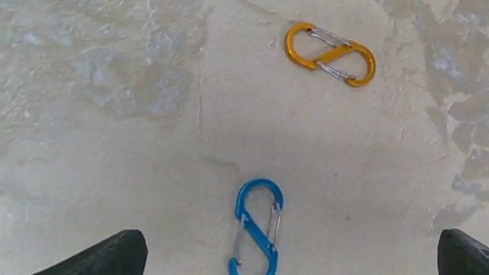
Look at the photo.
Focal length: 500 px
In the frame, the blue clip at <266, 243> relative to the orange S-shaped clip at <343, 48> is on the left.
The vertical direction in the picture that takes the orange S-shaped clip at <343, 48> to the blue clip at <266, 243> is down.
